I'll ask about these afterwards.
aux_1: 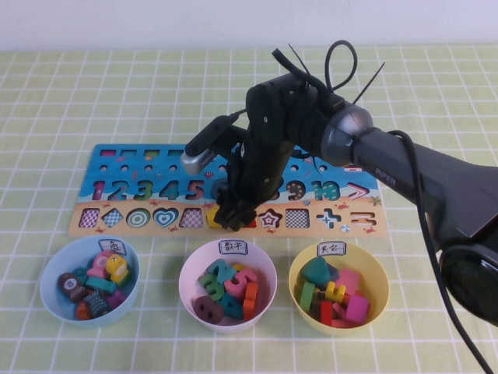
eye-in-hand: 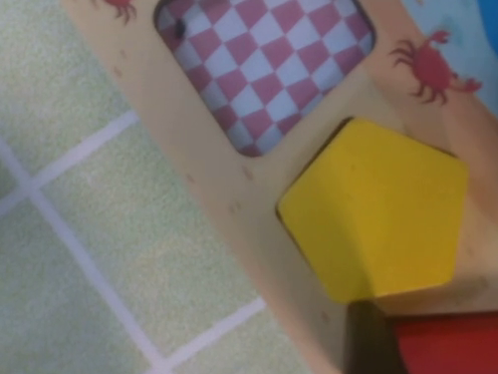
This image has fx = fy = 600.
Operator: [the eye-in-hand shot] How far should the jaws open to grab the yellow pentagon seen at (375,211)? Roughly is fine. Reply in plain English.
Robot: It's about 0.04 m across.
